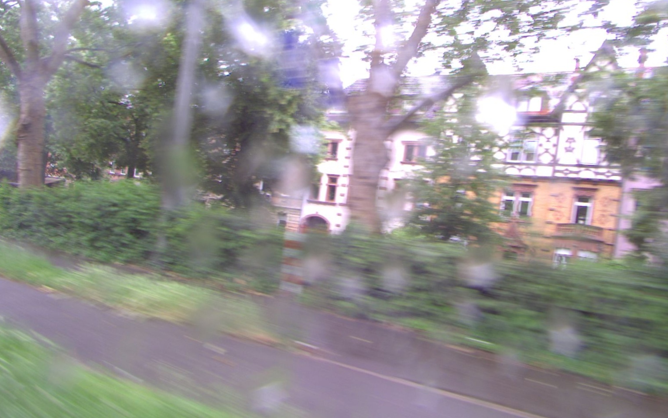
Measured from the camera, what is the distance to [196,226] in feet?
30.7

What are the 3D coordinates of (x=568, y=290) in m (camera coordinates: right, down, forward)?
(2.98, 0.99, 5.26)

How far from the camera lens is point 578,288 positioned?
5.18 meters

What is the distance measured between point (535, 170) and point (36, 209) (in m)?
27.2

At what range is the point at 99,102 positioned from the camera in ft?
86.9

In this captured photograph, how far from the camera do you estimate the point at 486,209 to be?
16.9 metres

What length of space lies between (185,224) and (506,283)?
6.96 metres

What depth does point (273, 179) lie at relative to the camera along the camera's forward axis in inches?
1076

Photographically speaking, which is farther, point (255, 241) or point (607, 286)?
point (255, 241)

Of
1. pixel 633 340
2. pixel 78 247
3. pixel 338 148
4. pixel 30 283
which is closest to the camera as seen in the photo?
pixel 633 340

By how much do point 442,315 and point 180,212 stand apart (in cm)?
671

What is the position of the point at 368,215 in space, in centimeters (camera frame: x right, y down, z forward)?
(62, 11, 754)

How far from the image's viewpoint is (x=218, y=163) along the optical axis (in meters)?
27.8

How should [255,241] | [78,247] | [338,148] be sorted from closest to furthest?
1. [255,241]
2. [78,247]
3. [338,148]

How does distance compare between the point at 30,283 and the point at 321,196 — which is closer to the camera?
the point at 30,283

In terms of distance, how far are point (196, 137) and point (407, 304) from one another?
59.6 feet

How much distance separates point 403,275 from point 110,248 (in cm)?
784

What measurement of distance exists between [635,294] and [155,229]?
937cm

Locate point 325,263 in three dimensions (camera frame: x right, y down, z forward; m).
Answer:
(-0.15, 0.96, 7.86)

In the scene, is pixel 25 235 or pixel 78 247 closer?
pixel 78 247

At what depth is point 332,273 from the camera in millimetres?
7478

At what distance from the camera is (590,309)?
520cm

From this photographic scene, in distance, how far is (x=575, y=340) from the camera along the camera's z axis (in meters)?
5.10
